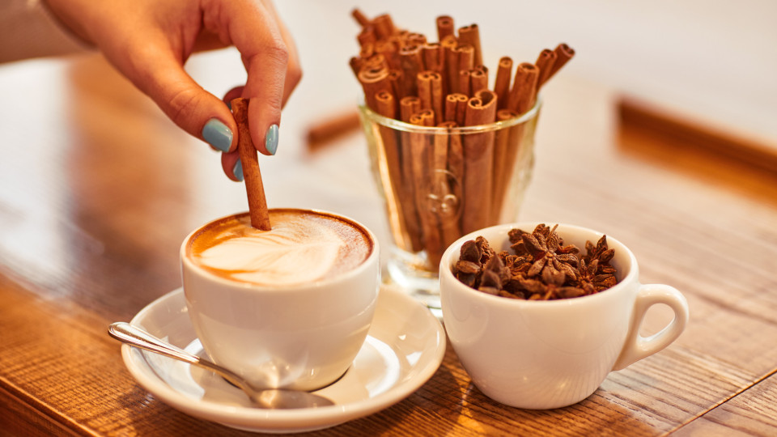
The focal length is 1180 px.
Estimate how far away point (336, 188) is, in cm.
76.9
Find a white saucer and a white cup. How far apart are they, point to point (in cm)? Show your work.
White saucer: at (352, 395), depth ≈ 52.9 cm
White cup: at (551, 329), depth ≈ 49.5 cm
Gap in the image plane ≈ 9.1 cm
Depth gap = 52.9 - 49.5 = 3.4 cm
Distance = √(gap in the image plane² + depth gap²) = √(9.1² + 3.4²) = 9.7 cm
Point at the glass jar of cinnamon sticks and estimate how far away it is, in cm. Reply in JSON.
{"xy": [445, 138], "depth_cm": 58.8}
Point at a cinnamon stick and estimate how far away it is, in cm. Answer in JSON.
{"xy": [393, 174], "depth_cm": 61.9}
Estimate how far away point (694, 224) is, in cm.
70.6
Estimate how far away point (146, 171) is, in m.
0.791
